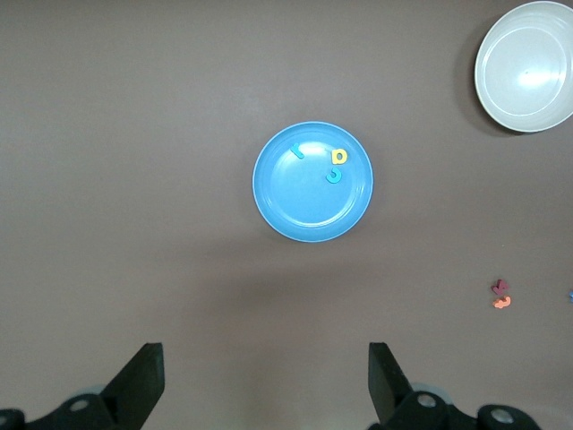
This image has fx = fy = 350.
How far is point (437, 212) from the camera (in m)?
0.610
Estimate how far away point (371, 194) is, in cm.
57.4
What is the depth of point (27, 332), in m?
0.620
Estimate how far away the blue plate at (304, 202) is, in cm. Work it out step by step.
Real size ≈ 19.9 cm
Edges: (252, 182), (373, 182)
Size in the image = 373 - 252 = 121 px
Depth = focal length × real size / size in the image = 350 × 19.9 / 121 = 57.6 cm
